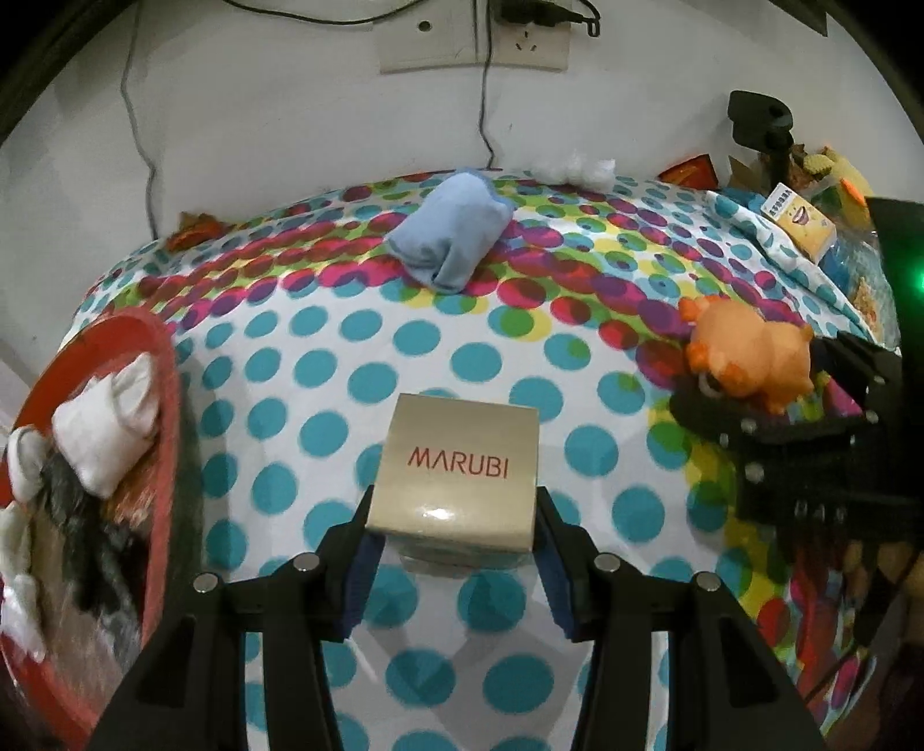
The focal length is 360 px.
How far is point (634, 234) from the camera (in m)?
0.232
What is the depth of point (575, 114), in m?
0.250
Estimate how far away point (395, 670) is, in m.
0.097
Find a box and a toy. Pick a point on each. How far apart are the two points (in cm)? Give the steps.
Box: at (454, 496), depth ≈ 9.0 cm
Toy: at (755, 358), depth ≈ 11.9 cm
Offset in the image plane ≈ 14.4 cm
Depth offset = 11.9 - 9.0 = 2.9 cm
Total distance = sqrt(offset in the image plane^2 + depth offset^2) = sqrt(14.4^2 + 2.9^2) = 14.7 cm
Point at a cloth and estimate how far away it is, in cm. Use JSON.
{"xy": [440, 244], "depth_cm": 17.1}
